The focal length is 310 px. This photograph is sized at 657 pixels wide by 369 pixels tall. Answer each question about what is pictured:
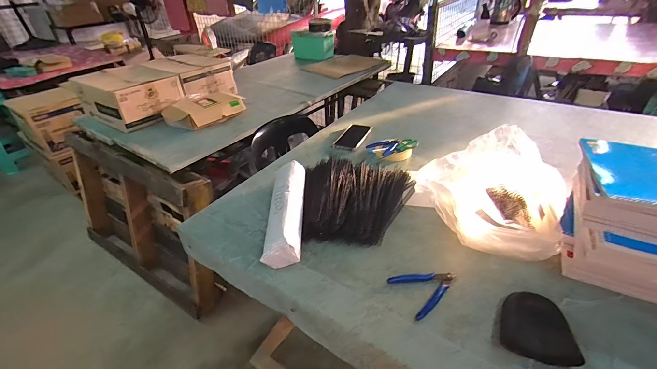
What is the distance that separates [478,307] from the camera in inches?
20.44

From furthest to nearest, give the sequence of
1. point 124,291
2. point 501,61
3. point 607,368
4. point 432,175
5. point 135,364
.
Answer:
point 501,61 > point 124,291 > point 135,364 > point 432,175 > point 607,368

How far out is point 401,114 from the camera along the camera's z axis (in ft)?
3.94

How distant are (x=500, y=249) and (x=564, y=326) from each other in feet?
0.49

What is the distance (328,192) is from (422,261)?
243mm

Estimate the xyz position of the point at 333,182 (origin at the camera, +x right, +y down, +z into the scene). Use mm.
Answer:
(12, -5, 740)

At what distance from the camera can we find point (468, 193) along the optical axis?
2.032 feet

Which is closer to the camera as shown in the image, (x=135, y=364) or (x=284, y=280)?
(x=284, y=280)

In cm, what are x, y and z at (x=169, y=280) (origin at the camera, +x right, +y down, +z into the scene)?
(-85.2, 51.5, 164.5)

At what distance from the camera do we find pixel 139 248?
164.0cm

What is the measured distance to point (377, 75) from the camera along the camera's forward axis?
8.366 feet

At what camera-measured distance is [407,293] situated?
1.771 feet

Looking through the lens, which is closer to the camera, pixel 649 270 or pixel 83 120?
pixel 649 270

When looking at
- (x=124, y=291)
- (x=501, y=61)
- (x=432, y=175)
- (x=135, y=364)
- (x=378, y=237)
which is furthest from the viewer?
(x=501, y=61)

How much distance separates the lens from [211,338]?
52.81 inches

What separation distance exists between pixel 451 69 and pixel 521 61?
0.77 m

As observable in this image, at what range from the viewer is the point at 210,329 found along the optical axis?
136.6 centimetres

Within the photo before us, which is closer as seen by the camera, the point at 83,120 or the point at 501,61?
the point at 83,120

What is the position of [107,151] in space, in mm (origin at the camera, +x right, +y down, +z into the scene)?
(-1056, -158, 1467)

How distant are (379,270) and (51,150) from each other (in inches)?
97.38

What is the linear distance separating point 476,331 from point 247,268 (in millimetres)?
414

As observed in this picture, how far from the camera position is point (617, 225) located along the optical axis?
18.81 inches

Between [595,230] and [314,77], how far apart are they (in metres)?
1.96
